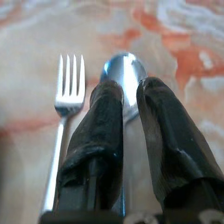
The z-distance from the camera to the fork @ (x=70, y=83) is 15.6cm.
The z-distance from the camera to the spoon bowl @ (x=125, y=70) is 15.3cm.
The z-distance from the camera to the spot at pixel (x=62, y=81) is 15.8cm.
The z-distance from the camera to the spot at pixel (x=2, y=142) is 13.1cm.
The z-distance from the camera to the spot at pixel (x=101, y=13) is 23.4cm.
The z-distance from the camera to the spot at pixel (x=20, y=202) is 10.7cm.
